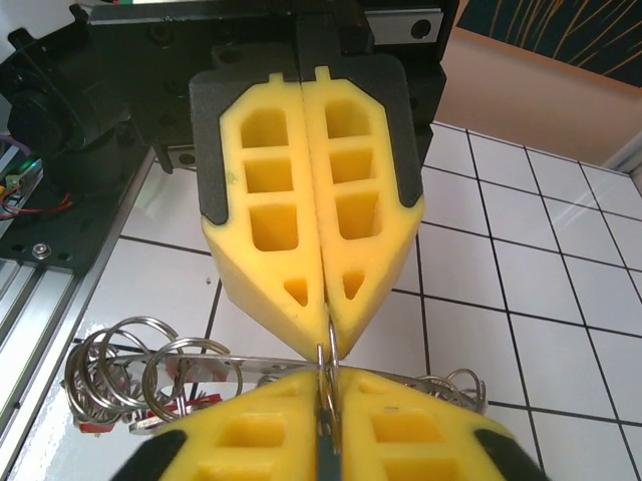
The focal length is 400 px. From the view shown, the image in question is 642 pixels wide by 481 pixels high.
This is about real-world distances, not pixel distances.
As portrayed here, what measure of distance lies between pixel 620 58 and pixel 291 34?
665 millimetres

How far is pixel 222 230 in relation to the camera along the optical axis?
0.085 meters

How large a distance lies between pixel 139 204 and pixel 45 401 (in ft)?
0.606

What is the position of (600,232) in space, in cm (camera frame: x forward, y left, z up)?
(54.4, -38.8, 1.6)

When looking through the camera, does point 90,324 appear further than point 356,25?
Yes

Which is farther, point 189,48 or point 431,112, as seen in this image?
point 431,112

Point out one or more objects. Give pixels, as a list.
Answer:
- keyring (322, 365)

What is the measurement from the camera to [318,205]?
87 millimetres

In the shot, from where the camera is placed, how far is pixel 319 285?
0.083 meters

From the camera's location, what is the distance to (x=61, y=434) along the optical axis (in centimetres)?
26.7

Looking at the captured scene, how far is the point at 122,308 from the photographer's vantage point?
324mm

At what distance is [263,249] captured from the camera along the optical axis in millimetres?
94

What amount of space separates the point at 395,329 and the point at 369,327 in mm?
27

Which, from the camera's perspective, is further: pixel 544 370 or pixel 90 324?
pixel 544 370

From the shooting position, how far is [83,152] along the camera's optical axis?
0.315m

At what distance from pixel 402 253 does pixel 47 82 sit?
27.6cm

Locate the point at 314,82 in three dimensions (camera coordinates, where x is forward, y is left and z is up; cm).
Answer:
(9.4, 0.1, 3.8)

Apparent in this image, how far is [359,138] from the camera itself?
9.1 cm
